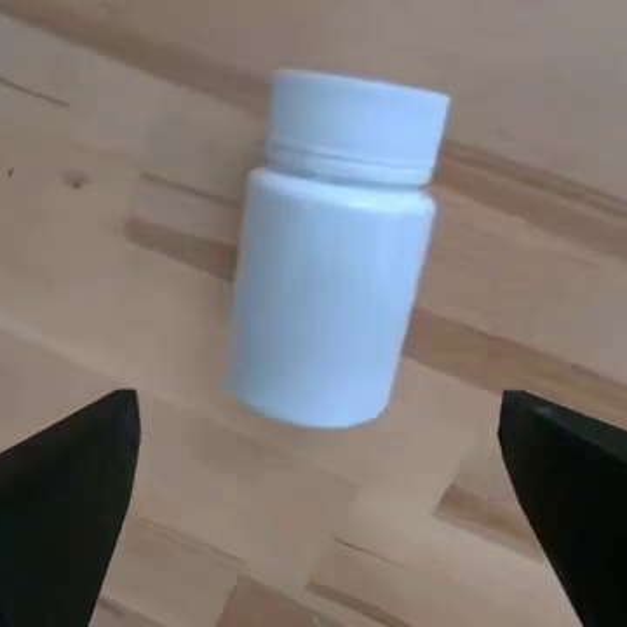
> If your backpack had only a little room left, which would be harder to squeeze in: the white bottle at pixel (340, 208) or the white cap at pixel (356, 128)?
the white bottle
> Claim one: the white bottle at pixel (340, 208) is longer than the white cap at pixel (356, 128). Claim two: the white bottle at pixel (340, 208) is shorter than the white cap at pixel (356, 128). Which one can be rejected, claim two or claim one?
claim two
